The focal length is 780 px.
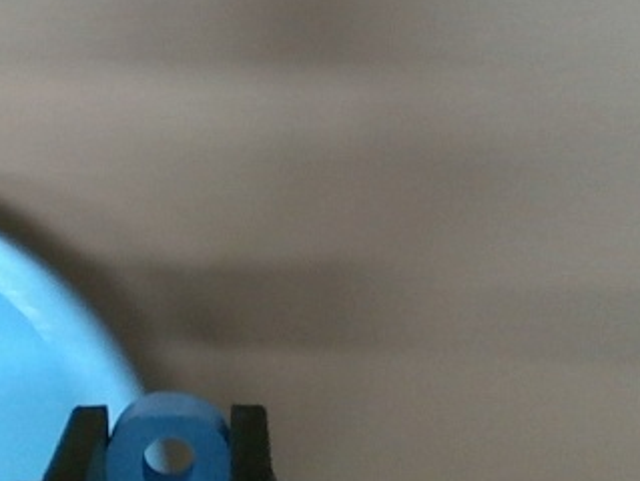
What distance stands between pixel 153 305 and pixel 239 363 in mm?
33

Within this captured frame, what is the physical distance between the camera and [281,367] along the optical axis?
25.3cm

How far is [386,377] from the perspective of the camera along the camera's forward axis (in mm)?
254

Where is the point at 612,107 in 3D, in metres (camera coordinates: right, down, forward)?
(0.079, -0.037, 0.220)

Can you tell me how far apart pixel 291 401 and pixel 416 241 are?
2.66 inches

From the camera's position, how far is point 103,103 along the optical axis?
0.716 ft

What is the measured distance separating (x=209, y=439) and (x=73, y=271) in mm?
110

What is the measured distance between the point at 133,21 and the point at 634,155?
0.144m

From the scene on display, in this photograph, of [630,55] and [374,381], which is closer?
[630,55]

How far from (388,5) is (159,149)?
0.077 meters

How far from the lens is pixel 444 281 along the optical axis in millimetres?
241

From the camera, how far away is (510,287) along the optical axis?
241mm

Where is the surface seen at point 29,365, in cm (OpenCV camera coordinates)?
(-9.3, 4.0, 24.3)

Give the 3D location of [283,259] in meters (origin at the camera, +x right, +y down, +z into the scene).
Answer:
(-0.011, 0.005, 0.238)

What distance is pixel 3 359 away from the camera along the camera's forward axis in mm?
243

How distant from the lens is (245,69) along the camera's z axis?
21.5 centimetres

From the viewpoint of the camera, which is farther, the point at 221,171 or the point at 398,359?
the point at 398,359

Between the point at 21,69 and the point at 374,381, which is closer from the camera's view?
the point at 21,69

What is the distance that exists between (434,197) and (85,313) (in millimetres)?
109

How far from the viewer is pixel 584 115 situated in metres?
0.220

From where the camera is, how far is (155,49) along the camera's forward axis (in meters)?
0.212
